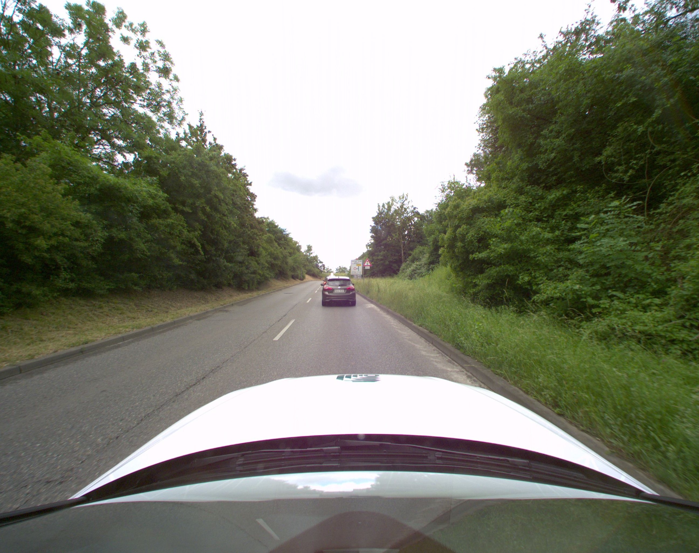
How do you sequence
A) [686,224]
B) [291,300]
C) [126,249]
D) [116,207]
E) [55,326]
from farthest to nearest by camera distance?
1. [291,300]
2. [126,249]
3. [116,207]
4. [55,326]
5. [686,224]

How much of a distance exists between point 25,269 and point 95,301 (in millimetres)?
1715

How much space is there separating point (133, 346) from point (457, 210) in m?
9.28

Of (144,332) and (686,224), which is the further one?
(144,332)

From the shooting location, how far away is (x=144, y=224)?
10169mm

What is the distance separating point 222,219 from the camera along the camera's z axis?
43.8 ft

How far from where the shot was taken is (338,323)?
8.53m

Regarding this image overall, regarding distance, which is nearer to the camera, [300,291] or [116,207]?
[116,207]

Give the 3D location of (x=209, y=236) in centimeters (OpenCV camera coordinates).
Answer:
(-809, -214, 1465)

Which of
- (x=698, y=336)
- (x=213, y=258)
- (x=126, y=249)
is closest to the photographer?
(x=698, y=336)

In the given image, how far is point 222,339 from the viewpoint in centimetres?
644

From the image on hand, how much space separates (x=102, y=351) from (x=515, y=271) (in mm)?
9728

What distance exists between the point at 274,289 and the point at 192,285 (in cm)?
1182

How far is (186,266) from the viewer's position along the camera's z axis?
43.5ft

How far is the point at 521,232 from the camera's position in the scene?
24.3 ft

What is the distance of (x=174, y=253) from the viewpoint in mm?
10852

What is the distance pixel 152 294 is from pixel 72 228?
533cm

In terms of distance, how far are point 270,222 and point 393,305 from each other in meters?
30.4

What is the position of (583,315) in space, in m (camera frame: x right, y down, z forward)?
(4.62, 0.80, 5.27)

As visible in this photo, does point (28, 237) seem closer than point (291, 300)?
Yes

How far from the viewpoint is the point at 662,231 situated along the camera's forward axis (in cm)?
506

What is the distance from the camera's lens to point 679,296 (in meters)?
3.67

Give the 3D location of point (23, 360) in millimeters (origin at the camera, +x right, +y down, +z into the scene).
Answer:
(-5607, 1435, 4437)
